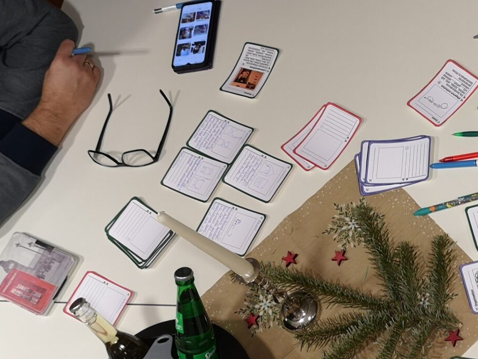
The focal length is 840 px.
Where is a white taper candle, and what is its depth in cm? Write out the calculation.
Position in the image: (209, 246)
Endpoints: (158, 214), (253, 274)
Size in the image = sqrt((253 - 158)^2 + (274 - 214)^2) = 112 px
True size: about 15.1 cm
Distance from the camera = focal length * true size / size in the image = 840 * 15.1 / 112 = 113.2 cm
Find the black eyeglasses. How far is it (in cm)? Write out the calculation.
Position in the image: (131, 153)
Endpoints: (94, 161), (169, 126)
Size in the image = sqrt((169 - 94)^2 + (161 - 126)^2) = 83 px
True size: about 14.6 cm
Distance from the camera = focal length * true size / size in the image = 840 * 14.6 / 83 = 147.8 cm
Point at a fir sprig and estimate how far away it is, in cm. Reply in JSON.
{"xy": [376, 314], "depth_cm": 114.1}
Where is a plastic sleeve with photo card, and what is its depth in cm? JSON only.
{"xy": [30, 273], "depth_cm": 138.1}
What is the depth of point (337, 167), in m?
1.338
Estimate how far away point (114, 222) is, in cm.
139.9
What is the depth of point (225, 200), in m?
1.371
